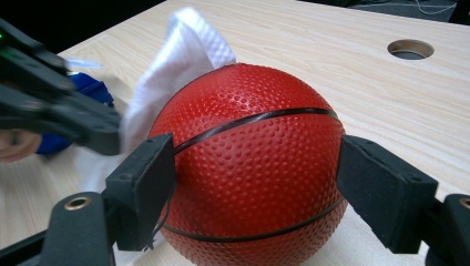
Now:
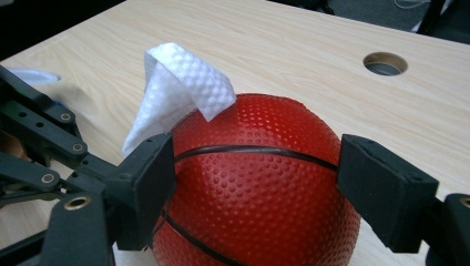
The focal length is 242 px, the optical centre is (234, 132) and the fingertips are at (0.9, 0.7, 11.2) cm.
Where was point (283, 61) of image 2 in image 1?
[307, 50]
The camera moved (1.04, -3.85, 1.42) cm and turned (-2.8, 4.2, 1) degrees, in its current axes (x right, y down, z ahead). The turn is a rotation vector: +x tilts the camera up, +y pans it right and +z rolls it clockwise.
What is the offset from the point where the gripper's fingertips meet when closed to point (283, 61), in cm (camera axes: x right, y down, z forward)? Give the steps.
In image 1: (307, 50)
Lens distortion: small
Corrected for the turn = (307, 50) rotated by (2.8, -4.2, -1) degrees = (288, 37)
Shift in y = 37 - 61 = -24 px
Pixels from centre = 37 - 132 = -95 px
Depth = (focal length × move down - pixels from centre × move ahead) / shift = (242 × (-3.85) - (-95) × 1.42) / (-24) = (-931.7 - (-134.9)) / (-24) = -796.8 / (-24) = 33.2 cm
Right of the camera = (x - centre x) × depth / focal length = (283 - 234) × 33.2 / 242 = 6.7 cm
Down from the camera = (y - centre y) × depth / focal length = (61 - 132) × 33.2 / 242 = -9.7 cm
From the fingertips = (right, down, depth) - fingertips = (6.7, -9.7, 33.2) - (0.9, 0.7, 11.2) = (5.8, -10.4, 22.0) cm
Is that point where the fingertips would close? no
